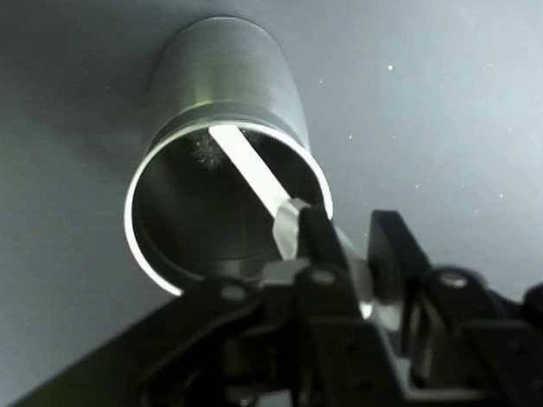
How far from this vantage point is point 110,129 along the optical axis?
0.477 metres

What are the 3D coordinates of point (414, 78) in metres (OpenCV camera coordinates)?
(0.107, -0.094, 0.481)

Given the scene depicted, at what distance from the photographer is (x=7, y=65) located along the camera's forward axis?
17.74 inches

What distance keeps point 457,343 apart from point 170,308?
5.0 cm

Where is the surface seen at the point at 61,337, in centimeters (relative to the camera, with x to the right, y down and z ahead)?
(-18.5, 11.8, 55.6)

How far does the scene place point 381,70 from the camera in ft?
1.562

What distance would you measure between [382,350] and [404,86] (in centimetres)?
40.9

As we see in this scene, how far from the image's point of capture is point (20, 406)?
0.293 ft

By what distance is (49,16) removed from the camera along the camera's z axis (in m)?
0.438

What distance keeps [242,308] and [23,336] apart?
49.3 cm

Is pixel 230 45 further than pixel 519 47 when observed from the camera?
No

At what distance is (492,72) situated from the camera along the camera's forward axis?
19.07 inches

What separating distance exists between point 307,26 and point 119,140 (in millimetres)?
165

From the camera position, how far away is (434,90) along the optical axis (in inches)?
19.15

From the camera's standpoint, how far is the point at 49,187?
494 millimetres

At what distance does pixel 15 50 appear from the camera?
1.464 feet

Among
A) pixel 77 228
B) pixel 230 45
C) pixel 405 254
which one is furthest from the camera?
pixel 77 228

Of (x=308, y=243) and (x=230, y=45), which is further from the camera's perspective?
(x=230, y=45)

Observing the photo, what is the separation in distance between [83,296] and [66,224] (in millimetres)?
70

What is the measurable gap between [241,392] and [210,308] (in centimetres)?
2.0

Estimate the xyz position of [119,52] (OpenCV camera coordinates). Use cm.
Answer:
(-11.0, -10.9, 45.3)

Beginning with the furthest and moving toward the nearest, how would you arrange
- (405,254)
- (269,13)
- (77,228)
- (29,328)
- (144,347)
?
(29,328)
(77,228)
(269,13)
(405,254)
(144,347)

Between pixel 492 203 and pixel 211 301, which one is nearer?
pixel 211 301
